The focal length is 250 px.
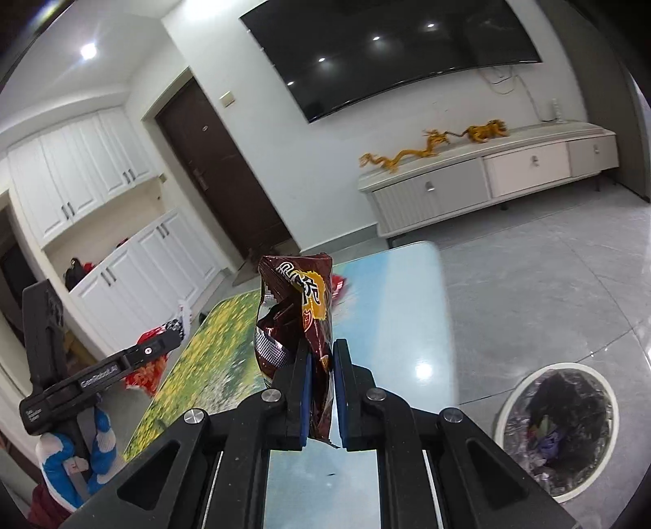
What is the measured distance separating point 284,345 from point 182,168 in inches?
107.02

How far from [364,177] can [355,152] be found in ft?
0.574

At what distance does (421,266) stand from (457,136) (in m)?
1.122

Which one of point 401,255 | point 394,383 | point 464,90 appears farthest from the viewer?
point 464,90

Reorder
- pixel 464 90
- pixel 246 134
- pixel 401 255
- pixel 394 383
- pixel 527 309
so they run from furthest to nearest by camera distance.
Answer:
1. pixel 246 134
2. pixel 464 90
3. pixel 527 309
4. pixel 401 255
5. pixel 394 383

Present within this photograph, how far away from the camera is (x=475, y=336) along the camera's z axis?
2.277 feet

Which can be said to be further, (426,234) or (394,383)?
(426,234)

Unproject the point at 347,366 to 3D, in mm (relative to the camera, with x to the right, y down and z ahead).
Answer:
(10, 32, 94)

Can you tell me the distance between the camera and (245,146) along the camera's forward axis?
1368 millimetres

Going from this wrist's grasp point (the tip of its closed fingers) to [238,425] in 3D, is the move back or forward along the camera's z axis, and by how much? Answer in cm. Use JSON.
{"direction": "back", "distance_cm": 7.0}

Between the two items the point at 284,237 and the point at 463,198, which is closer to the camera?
the point at 463,198

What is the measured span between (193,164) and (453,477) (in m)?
2.780

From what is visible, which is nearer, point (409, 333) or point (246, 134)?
point (409, 333)

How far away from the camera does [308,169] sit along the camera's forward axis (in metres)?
1.402

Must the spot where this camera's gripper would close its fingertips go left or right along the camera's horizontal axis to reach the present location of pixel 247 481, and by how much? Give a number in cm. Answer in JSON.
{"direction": "left", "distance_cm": 1.7}

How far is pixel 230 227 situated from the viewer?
2.495 metres

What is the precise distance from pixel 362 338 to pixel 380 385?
0.261 ft

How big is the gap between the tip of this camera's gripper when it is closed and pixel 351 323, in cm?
22.3

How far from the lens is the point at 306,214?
5.240ft

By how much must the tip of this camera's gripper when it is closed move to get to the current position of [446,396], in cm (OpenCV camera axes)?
(11.7, 6.9, 6.7)

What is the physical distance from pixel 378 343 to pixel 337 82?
4.310 ft

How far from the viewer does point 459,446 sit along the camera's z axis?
49 millimetres

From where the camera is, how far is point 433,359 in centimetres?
23.7

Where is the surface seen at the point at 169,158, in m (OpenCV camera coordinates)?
(-1.532, -1.266, 1.952)

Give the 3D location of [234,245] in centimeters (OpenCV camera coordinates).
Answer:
(-94.5, -40.8, 258.4)

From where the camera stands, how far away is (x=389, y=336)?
294 mm

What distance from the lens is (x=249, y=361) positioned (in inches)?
15.46
